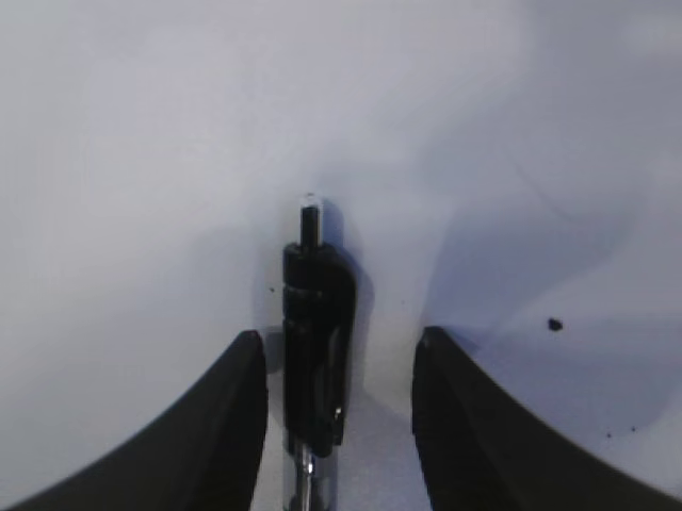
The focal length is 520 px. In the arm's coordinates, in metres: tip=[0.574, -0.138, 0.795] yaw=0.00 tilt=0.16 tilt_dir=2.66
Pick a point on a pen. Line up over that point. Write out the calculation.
Pen: at (318, 277)
Where the gripper would land: (337, 345)
Offset right in the image: about -0.004 m
Offset up in the image: about 0.019 m
Image right, in the arm's axes = (cos(yaw), sin(yaw)) = (cos(0.00), sin(0.00)) = (1.000, 0.000)
Image up, in the arm's axes = (-sin(yaw), cos(yaw)) = (0.000, 1.000)
Move = offset right * image right + offset up * image up = -0.004 * (1.000, 0.000) + 0.019 * (0.000, 1.000) = (-0.004, 0.019) m
Target = tip + move = (0.574, -0.138) + (-0.004, 0.019) = (0.570, -0.119) m
Length of the move = sqrt((-0.004)^2 + 0.019^2) = 0.019 m
Lined up to begin with (within 0.02 m)? 0.019 < 0.02, so yes
